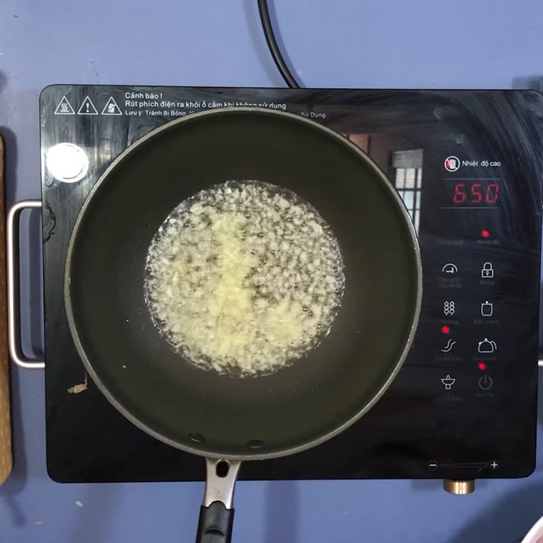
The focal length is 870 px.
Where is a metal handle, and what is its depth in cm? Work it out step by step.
Location: (15, 285)
Endpoints: (15, 203), (19, 366)
Span in the image = √((19 − 15)² + (366 − 203)²) = 163 px
Real span ≈ 12.3 cm
Depth = focal length × real span ÷ span in the image = 870 × 12.3 ÷ 163 = 65.7 cm
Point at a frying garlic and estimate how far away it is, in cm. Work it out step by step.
Location: (244, 277)
Endpoints: (146, 290), (342, 265)
Span in the image = √((342 − 146)² + (290 − 265)²) = 198 px
Real span ≈ 15.1 cm
Depth = focal length × real span ÷ span in the image = 870 × 15.1 ÷ 198 = 66.3 cm
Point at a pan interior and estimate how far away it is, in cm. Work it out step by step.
Location: (213, 393)
Endpoints: (66, 301), (417, 271)
Span in the image = √((417 − 66)² + (301 − 271)²) = 352 px
Real span ≈ 25.1 cm
Depth = focal length × real span ÷ span in the image = 870 × 25.1 ÷ 352 = 62.0 cm
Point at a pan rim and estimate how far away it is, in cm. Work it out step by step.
Location: (248, 454)
Endpoints: (202, 454), (281, 112)
Span in the image = √((281 − 202)² + (454 − 112)²) = 351 px
Real span ≈ 22.7 cm
Depth = focal length × real span ÷ span in the image = 870 × 22.7 ÷ 351 = 56.3 cm
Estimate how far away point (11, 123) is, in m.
0.666
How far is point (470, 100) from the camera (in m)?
0.649
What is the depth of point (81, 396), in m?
0.655
